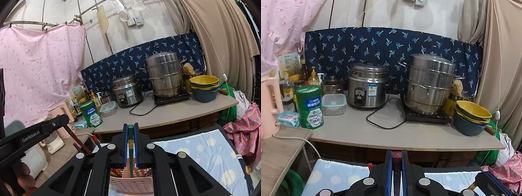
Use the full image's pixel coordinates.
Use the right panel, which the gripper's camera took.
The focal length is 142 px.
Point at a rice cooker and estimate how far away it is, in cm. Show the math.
Pixel: (366, 88)
Endpoints: (365, 109), (368, 63)
Size in the image = sqrt((368 - 365)^2 + (109 - 63)^2) = 46 px
Real size: about 26.8 cm
Depth = focal length * real size / size in the image = 142 * 26.8 / 46 = 82.7 cm
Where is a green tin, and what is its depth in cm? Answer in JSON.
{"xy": [310, 108], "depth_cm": 53.5}
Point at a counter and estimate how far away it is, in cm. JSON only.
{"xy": [407, 132], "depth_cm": 68.8}
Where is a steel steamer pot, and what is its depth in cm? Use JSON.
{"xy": [428, 84], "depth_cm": 70.3}
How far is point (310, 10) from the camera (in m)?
0.67
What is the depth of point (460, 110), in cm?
73.2
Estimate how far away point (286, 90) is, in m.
0.66
